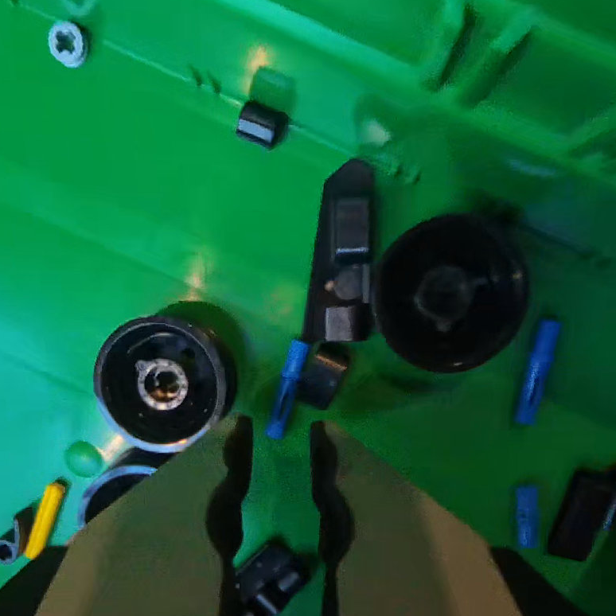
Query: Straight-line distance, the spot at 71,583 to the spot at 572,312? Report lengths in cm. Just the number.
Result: 12.3
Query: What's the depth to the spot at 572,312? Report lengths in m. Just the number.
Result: 0.153
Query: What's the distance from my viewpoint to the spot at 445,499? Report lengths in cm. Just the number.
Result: 15.7
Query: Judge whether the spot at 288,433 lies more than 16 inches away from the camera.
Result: No.
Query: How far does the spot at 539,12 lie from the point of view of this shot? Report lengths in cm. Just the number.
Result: 7.9
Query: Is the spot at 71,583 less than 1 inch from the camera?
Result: No.
